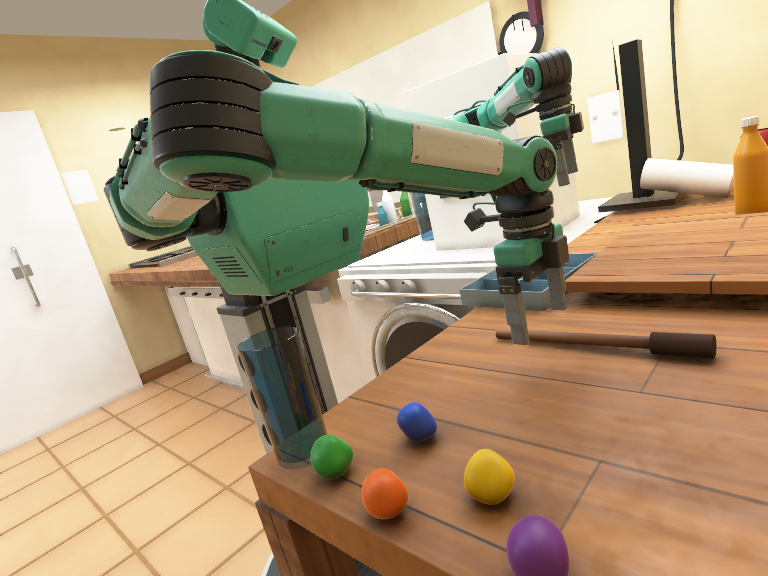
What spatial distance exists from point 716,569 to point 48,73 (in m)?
4.249

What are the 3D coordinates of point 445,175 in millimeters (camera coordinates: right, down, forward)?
(66, -120, 496)

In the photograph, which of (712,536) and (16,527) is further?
(16,527)

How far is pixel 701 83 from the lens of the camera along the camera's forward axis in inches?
84.94

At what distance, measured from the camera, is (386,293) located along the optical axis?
5.017ft

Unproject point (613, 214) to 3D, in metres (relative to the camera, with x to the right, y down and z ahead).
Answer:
(0.712, -0.228, 1.440)

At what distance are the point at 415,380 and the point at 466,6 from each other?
2.796 meters

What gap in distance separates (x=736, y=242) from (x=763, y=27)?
1856 mm

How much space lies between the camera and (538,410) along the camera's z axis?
1.731ft

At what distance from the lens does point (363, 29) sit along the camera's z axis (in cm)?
329.4

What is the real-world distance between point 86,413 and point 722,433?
12.849 ft

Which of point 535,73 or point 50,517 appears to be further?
point 50,517

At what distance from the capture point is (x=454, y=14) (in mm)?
2822

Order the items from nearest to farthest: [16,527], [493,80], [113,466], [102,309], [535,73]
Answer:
[535,73], [493,80], [16,527], [113,466], [102,309]

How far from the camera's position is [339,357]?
2.249m

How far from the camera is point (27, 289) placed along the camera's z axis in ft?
10.211

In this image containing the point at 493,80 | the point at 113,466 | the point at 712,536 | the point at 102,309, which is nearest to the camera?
the point at 712,536

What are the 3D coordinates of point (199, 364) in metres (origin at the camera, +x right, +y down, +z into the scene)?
(-1.537, 0.637, 3.863)

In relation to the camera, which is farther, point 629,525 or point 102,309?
point 102,309

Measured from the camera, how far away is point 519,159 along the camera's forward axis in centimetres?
54.0

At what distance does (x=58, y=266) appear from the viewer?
3.236m

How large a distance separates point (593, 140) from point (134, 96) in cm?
337.1

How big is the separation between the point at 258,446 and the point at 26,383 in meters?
1.915
